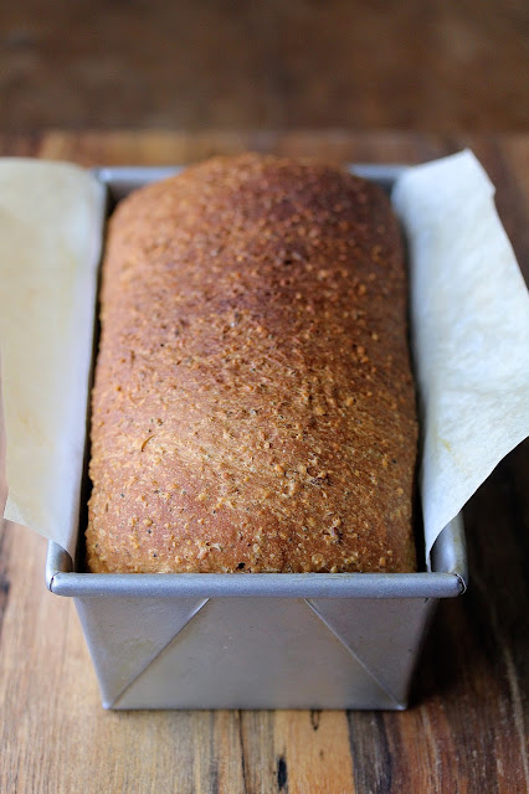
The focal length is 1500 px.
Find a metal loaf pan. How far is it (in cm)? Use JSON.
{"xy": [255, 612], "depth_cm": 45.9}
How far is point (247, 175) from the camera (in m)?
0.581
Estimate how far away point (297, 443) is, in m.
0.482
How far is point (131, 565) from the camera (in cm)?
47.3
